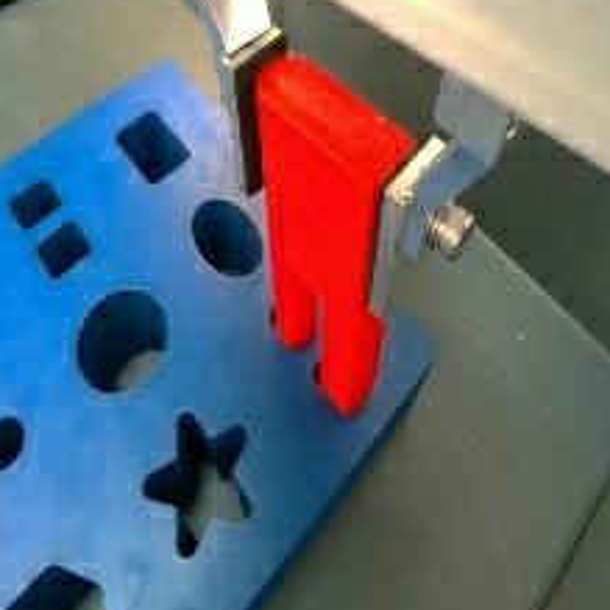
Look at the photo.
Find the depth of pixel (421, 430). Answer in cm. 25.0
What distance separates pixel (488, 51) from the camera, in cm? 7.2
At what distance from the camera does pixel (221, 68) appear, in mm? 132
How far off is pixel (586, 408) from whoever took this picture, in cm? 26.1
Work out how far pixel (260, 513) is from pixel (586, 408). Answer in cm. 20.6
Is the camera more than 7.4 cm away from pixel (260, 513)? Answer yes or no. yes
